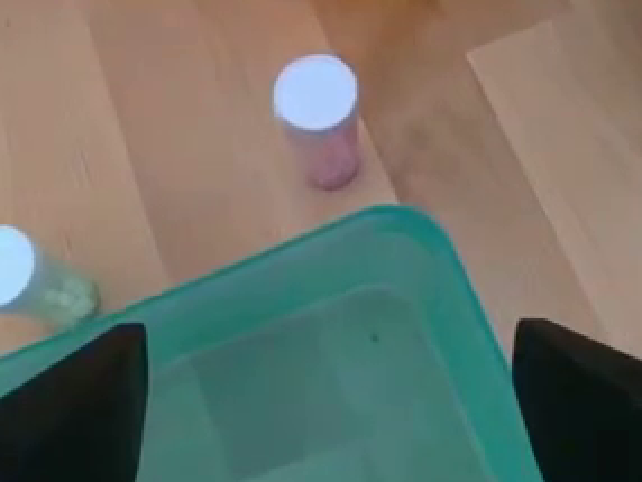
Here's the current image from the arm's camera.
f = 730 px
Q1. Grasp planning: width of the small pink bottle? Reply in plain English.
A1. Something like 0.9 in.

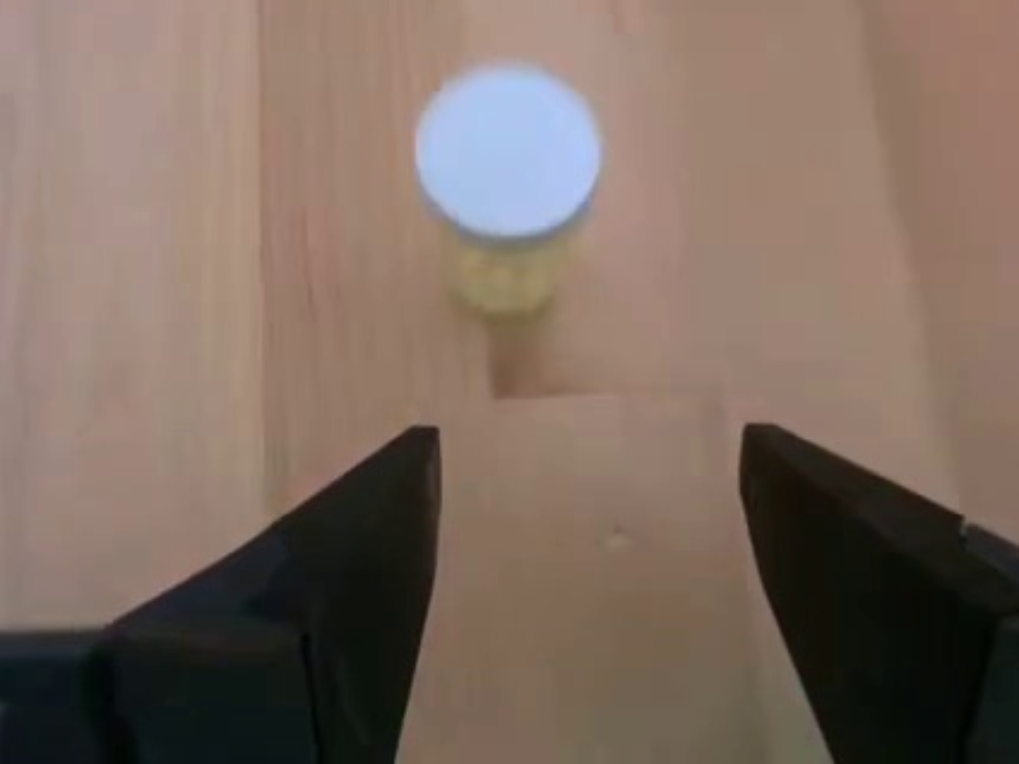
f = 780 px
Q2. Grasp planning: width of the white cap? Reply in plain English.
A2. Something like 1.1 in.

